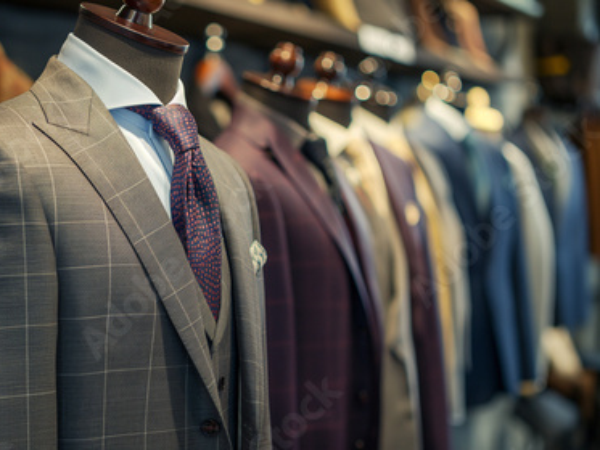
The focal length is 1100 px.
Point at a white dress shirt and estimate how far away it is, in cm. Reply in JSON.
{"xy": [116, 105], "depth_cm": 139.1}
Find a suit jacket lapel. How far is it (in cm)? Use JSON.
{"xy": [127, 200], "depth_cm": 132.2}
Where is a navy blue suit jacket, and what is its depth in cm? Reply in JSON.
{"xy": [488, 261], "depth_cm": 236.1}
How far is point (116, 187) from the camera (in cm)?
132.3
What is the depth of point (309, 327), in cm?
167.3
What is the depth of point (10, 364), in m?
1.243
